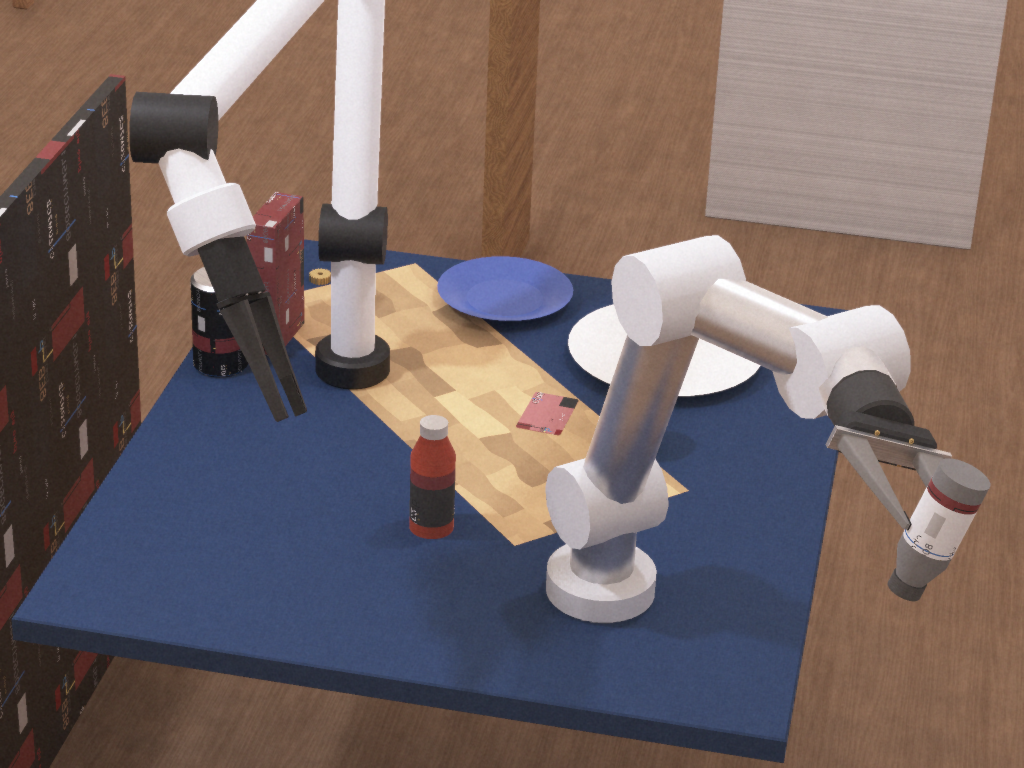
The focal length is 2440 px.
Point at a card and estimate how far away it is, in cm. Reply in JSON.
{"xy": [547, 413], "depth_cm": 286.2}
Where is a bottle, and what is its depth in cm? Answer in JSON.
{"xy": [432, 480], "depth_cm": 259.0}
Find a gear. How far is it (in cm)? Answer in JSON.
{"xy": [320, 276], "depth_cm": 311.9}
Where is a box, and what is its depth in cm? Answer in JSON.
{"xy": [281, 258], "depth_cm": 290.5}
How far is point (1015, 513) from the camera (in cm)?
388.0
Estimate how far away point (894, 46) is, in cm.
450.3
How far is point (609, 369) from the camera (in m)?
2.94
